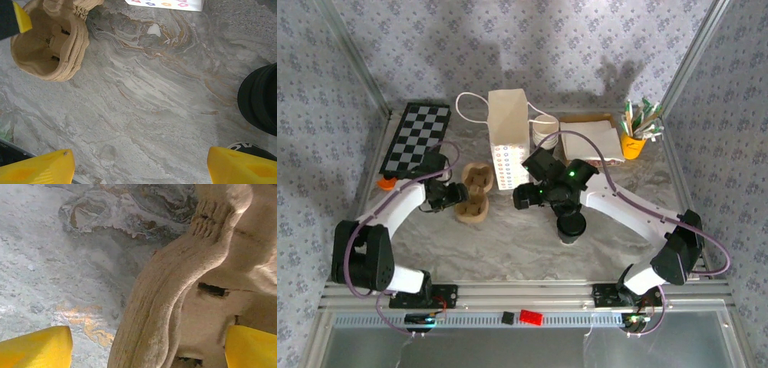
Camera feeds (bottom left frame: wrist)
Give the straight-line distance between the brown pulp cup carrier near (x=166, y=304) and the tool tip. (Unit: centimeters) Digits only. 1.7
